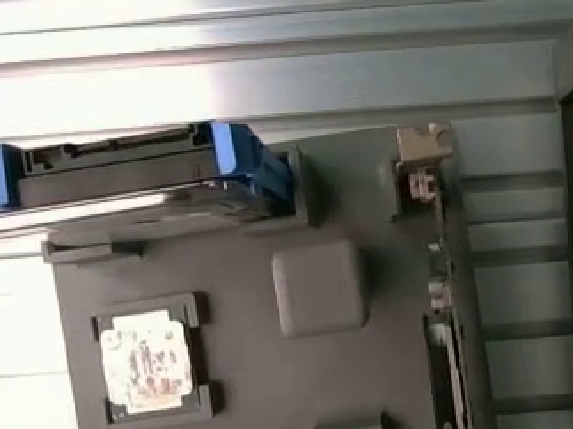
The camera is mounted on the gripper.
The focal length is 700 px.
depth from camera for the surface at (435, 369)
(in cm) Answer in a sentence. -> In camera coordinates, the surface at (435, 369) has a depth of 28.2 centimetres.
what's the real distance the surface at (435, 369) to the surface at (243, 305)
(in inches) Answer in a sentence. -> distance from the surface at (435, 369) to the surface at (243, 305) is roughly 4.7 inches
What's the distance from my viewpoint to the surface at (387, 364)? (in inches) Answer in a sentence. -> Measured from the camera, the surface at (387, 364) is 14.0 inches away.
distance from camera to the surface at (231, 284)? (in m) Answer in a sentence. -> The surface at (231, 284) is at a depth of 0.369 metres.
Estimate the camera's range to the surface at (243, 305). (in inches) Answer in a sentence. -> In this image, the depth of the surface at (243, 305) is roughly 14.5 inches.
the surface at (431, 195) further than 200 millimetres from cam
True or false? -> true
